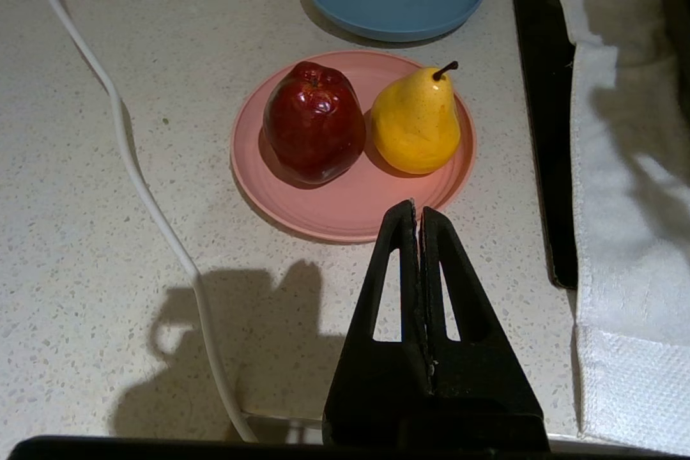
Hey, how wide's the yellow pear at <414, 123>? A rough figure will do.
Probably around 6 centimeters.
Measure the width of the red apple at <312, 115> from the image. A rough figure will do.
Maybe 7 centimeters.
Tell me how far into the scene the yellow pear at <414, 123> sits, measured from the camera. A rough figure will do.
Roughly 29 centimeters from the viewpoint.
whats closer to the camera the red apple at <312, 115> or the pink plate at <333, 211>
Going with the red apple.
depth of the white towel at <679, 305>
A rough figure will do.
I'd say 30 centimeters.
